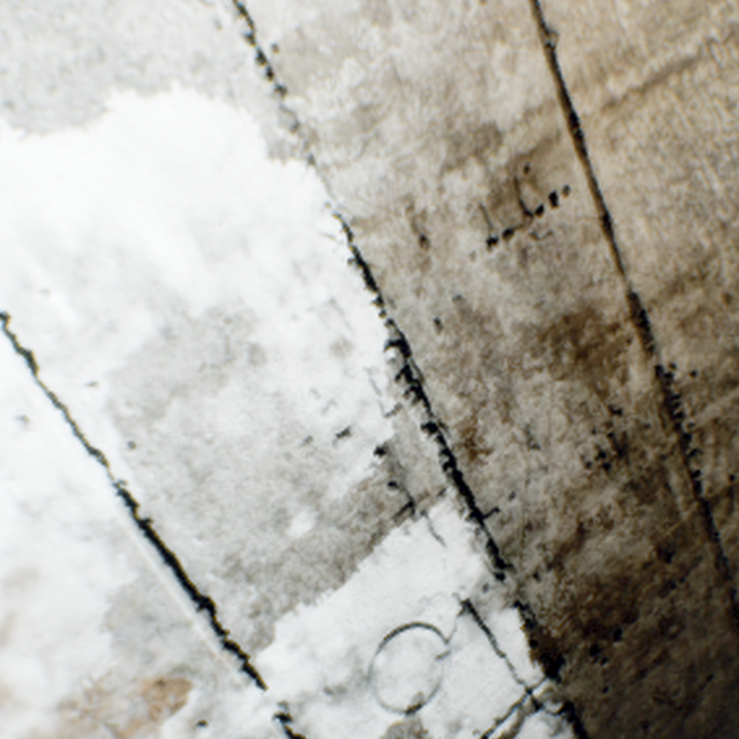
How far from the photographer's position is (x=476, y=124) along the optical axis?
0.98 m

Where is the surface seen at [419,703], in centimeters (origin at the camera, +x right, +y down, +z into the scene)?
(6, 41, 97)

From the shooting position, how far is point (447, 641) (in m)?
0.98

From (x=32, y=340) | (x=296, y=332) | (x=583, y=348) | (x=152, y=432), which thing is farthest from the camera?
(x=583, y=348)

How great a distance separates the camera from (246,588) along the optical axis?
85 centimetres

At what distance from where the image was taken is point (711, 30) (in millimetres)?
1088

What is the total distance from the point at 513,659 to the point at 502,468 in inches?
10.1

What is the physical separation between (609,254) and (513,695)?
58 cm

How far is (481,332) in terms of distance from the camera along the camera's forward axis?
100 centimetres

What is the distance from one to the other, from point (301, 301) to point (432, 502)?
0.28 m

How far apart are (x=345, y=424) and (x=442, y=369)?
0.14 metres

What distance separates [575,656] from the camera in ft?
3.61

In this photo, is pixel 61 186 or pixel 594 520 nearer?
pixel 61 186

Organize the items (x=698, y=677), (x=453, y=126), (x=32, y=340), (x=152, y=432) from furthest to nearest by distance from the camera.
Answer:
(x=698, y=677), (x=453, y=126), (x=152, y=432), (x=32, y=340)

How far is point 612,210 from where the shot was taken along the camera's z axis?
1072 millimetres

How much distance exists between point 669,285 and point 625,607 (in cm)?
45

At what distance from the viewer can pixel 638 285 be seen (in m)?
1.10

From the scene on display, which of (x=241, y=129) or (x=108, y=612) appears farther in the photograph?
(x=241, y=129)

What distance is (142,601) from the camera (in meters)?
0.79

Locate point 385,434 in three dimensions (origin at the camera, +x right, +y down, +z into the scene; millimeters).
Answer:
(20, 79, 932)

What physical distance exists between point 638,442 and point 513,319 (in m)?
0.28

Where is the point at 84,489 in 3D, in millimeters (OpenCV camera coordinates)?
(-258, 115, 768)

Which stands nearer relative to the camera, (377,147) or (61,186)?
(61,186)
